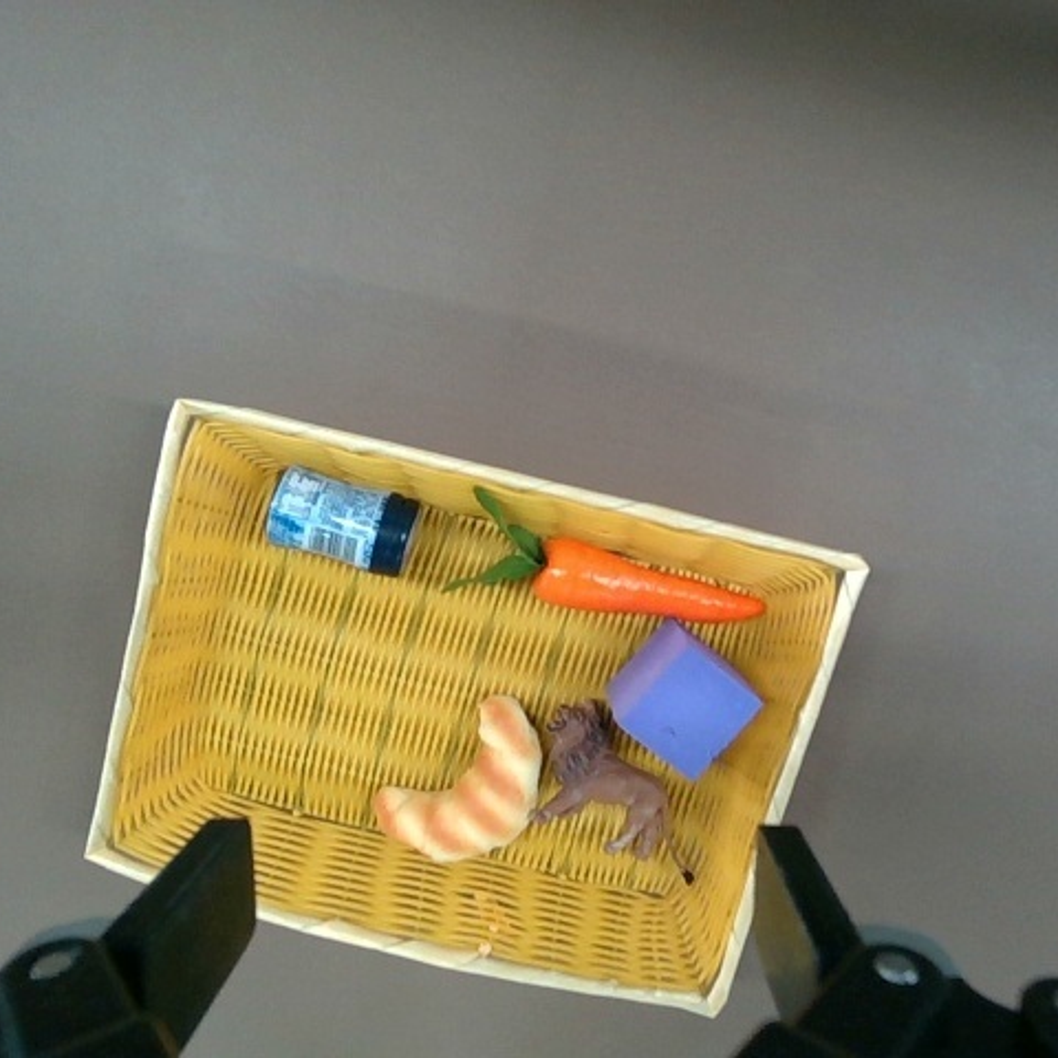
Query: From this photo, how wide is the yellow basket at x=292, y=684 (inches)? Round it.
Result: 15 in
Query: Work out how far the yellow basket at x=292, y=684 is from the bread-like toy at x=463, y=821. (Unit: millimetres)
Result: 138 mm
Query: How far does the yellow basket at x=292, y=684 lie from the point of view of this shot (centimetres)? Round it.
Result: 54 cm
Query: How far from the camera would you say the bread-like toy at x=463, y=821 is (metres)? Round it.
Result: 0.52 m
